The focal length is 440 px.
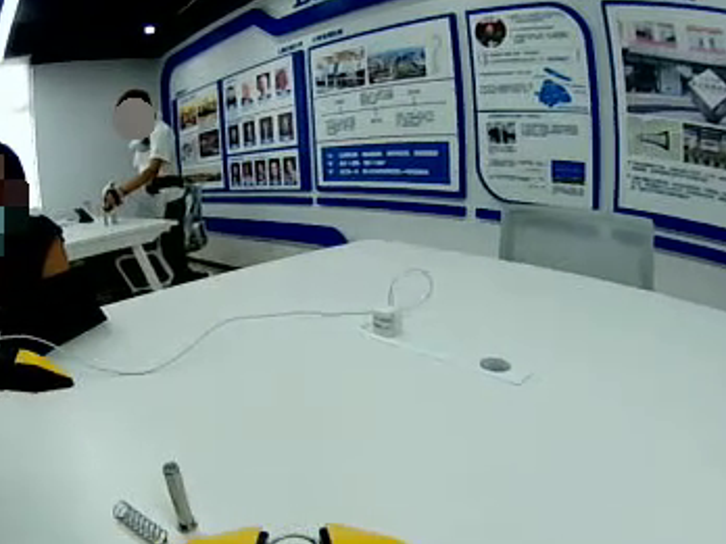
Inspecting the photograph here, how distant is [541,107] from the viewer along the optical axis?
1985 mm

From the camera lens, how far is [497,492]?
307mm

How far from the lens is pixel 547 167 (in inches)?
80.73

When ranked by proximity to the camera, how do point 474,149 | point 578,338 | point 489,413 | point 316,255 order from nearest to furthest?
1. point 489,413
2. point 578,338
3. point 316,255
4. point 474,149

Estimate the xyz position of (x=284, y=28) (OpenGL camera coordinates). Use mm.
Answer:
(-524, 1895, -2976)

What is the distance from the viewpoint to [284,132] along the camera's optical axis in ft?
10.615

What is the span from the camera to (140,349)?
57.6 centimetres

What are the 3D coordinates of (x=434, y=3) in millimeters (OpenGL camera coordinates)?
(470, 1563, -2190)

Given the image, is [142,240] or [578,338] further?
[142,240]

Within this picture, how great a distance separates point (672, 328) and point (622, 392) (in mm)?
326

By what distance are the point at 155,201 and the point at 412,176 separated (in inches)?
65.43

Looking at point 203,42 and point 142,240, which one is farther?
point 203,42

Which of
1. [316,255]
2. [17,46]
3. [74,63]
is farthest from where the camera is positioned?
[74,63]

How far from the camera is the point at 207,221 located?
4.281m

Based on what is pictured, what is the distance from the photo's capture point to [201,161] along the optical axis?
4.108 meters

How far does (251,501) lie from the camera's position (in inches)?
11.69

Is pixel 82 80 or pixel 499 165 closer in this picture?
pixel 499 165

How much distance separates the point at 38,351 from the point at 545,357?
753 mm

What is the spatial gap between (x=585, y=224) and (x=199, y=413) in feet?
3.322

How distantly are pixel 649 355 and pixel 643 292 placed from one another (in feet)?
1.280

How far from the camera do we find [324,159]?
3.028 metres

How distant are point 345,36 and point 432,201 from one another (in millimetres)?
1263

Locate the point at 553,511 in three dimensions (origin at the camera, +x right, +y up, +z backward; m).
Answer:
(0.155, -0.176, -0.279)
